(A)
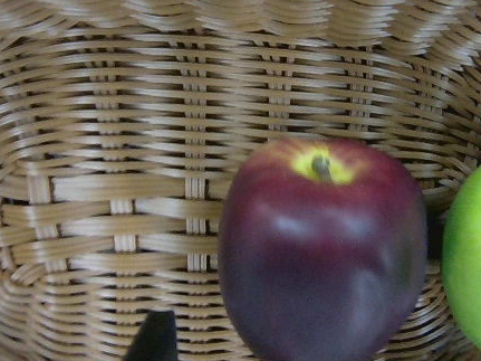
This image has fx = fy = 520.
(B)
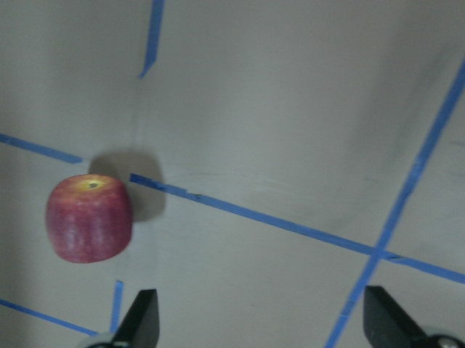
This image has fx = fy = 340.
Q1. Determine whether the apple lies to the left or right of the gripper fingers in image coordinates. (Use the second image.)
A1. left

